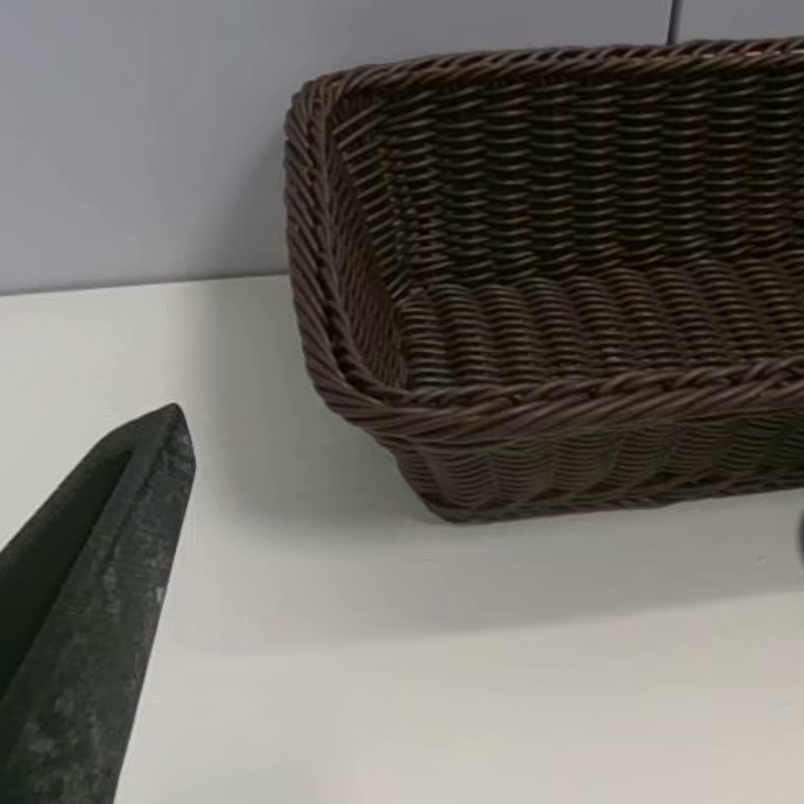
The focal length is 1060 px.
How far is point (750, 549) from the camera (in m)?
0.410
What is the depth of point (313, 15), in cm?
41.9
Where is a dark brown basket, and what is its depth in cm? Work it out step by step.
Location: (694, 268)
Edges: (710, 43), (752, 488)
Span in pixels = √((752 - 710)² + (488 - 43)²) = 447 px
Real span ≈ 19.0 cm
Distance from the camera = focal length × real span / span in pixels = 1060 × 19.0 / 447 = 45.1 cm
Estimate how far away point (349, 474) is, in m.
0.432
